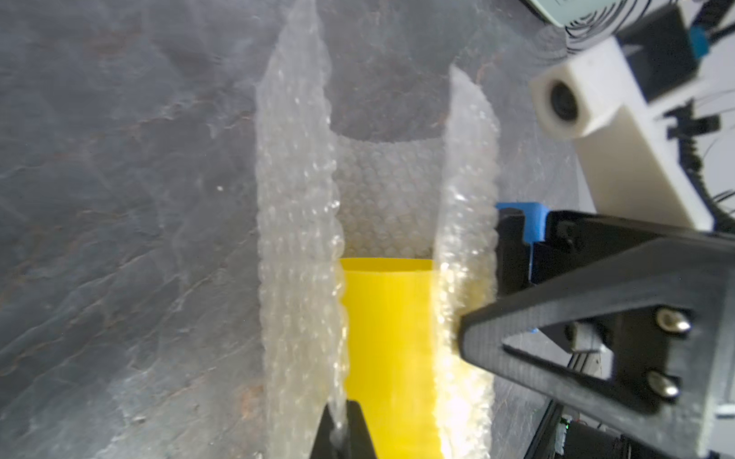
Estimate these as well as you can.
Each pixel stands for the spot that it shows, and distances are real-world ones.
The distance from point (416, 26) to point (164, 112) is 7.7 inches.
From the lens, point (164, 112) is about 4.5 inches away.
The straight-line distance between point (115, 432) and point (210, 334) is 1.7 inches.
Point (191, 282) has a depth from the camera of 4.7 inches.
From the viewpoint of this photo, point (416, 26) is 9.4 inches away.
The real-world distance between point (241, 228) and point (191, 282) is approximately 1.2 inches.
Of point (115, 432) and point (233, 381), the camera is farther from point (233, 381).
